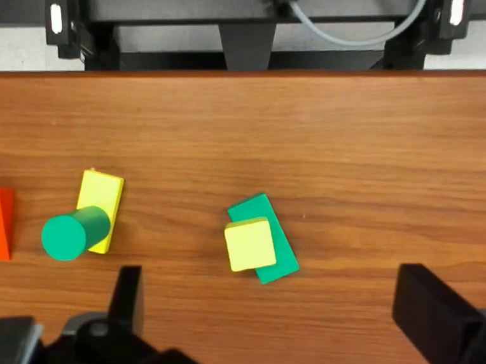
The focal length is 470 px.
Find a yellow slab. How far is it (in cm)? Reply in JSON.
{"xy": [100, 188], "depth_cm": 36.1}
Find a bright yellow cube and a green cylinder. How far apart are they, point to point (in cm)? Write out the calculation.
Bright yellow cube: pixel (247, 234), depth ~ 30.6 cm
Green cylinder: pixel (78, 229), depth ~ 30.7 cm
Offset in the image plane ~ 11.1 cm
Depth offset = 30.7 - 30.6 = 0.1 cm
Straight-line distance = sqrt(offset in the image plane**2 + depth offset**2) = sqrt(11.1**2 + 0.1**2) = 11.1 cm
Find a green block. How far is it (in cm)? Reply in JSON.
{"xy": [256, 207], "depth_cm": 33.0}
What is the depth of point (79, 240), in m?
0.31
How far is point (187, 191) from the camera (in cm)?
36.6
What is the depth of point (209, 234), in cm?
36.8
